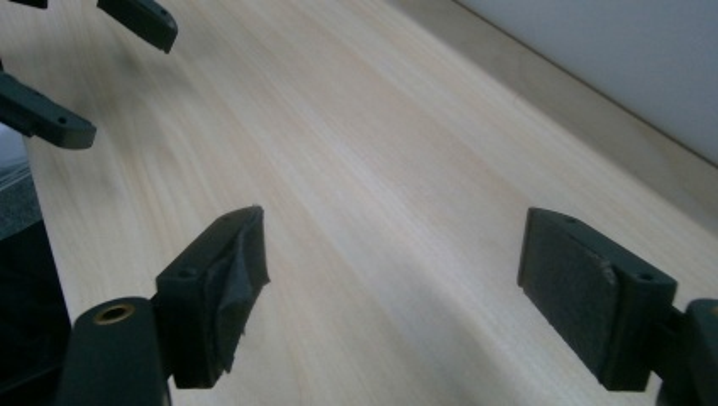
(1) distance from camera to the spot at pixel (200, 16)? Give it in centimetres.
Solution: approximately 25.9cm
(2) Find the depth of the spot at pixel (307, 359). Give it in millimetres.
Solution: approximately 143mm
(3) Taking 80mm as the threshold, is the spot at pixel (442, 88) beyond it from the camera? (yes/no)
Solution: yes
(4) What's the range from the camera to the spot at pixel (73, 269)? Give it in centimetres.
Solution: approximately 17.2cm
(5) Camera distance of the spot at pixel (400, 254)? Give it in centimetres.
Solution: approximately 15.8cm
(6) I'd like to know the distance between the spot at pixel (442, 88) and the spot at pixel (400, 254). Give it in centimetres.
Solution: approximately 9.8cm
